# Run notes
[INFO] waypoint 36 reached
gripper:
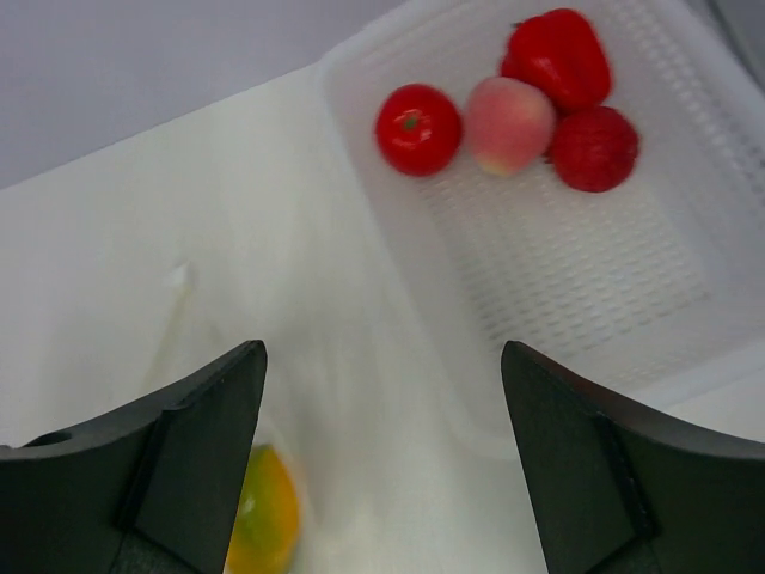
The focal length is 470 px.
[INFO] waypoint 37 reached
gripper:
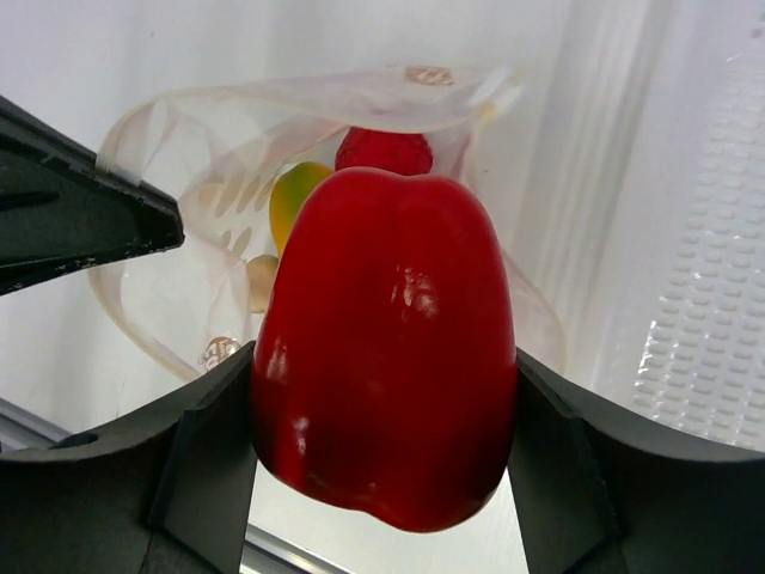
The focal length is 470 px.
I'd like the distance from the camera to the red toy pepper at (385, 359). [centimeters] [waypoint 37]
10.1 cm.

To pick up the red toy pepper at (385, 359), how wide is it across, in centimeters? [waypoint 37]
6.1 cm.

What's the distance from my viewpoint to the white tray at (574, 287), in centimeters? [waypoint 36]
39.3 cm.

